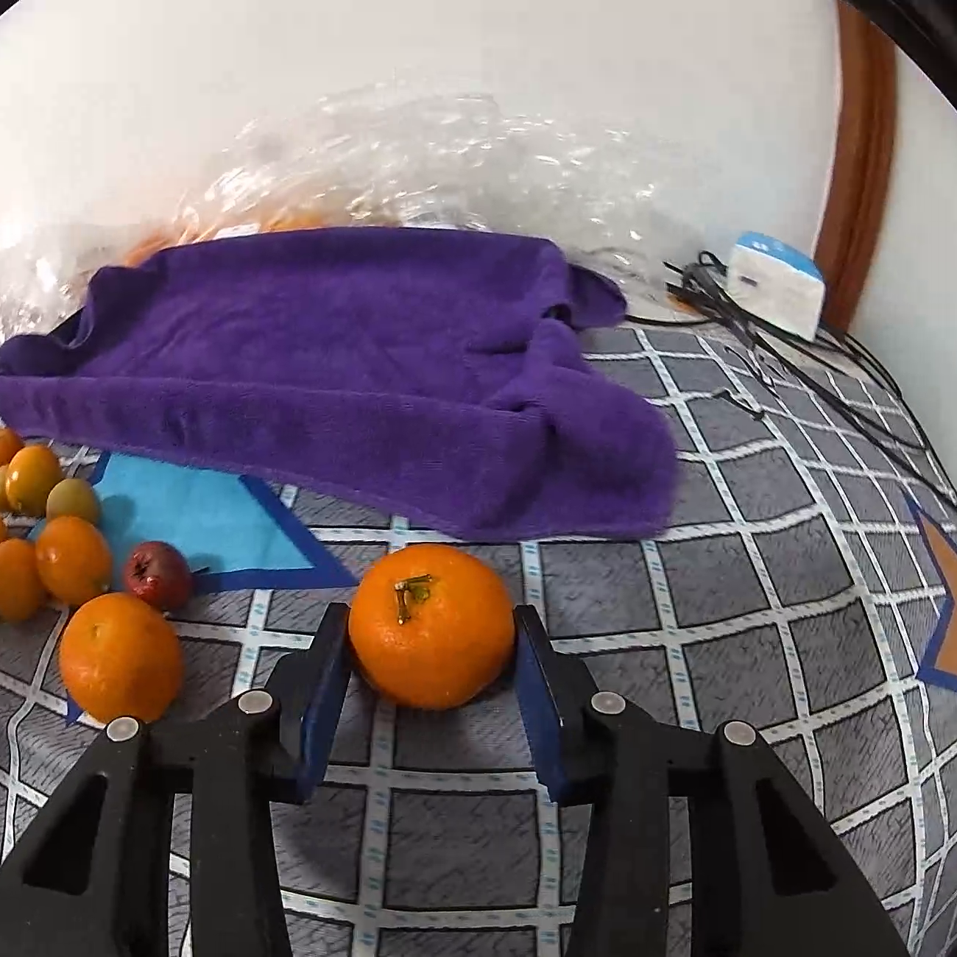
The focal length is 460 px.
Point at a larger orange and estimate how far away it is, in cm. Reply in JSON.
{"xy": [432, 632], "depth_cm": 9.4}
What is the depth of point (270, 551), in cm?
14.6
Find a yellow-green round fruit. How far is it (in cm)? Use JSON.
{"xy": [73, 496], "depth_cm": 13.8}
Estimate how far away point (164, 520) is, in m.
0.155
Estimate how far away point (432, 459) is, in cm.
13.9
